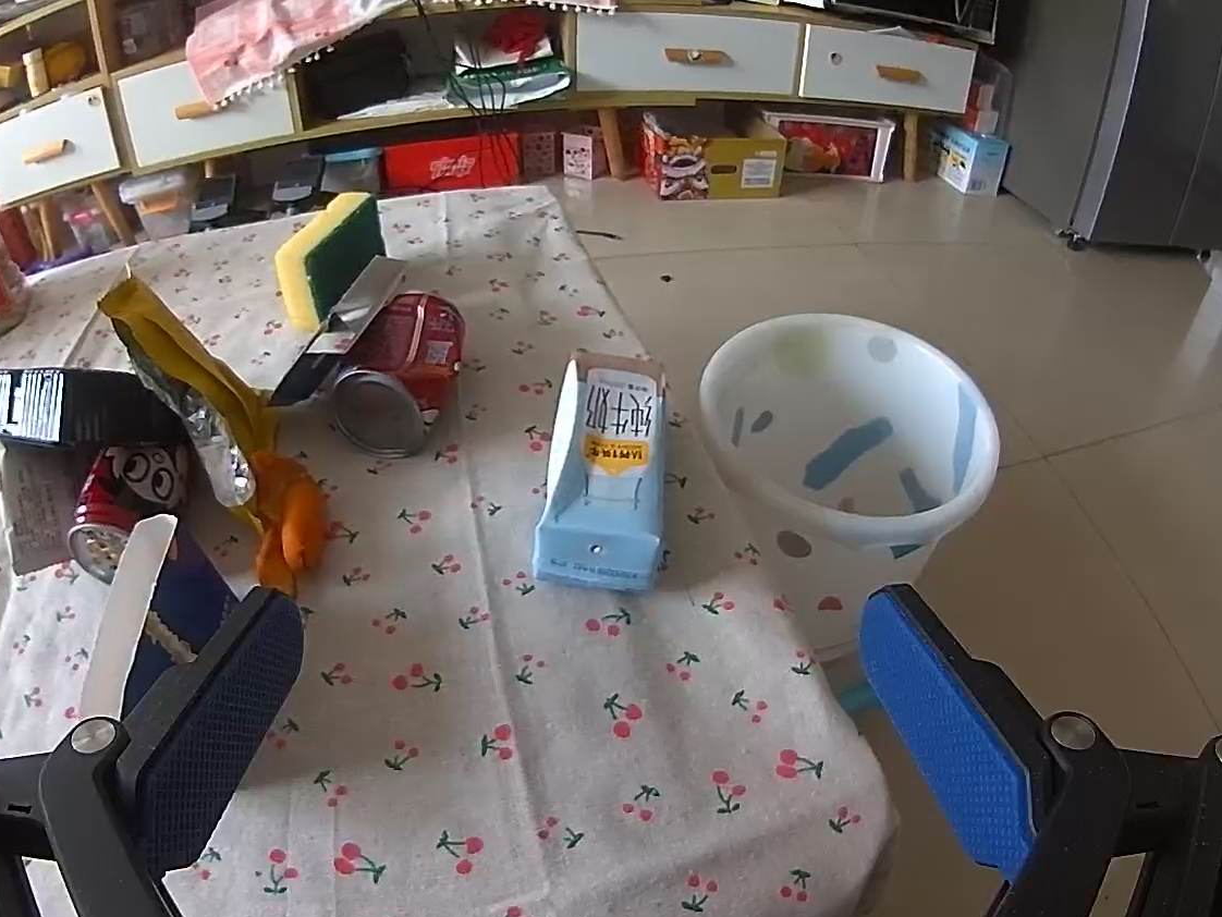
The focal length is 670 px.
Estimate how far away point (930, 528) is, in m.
0.31
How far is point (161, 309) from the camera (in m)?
0.28
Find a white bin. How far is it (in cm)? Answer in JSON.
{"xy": [853, 441], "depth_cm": 49.2}
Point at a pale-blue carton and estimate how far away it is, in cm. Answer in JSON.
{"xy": [608, 485], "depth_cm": 26.6}
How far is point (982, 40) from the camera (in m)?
1.22
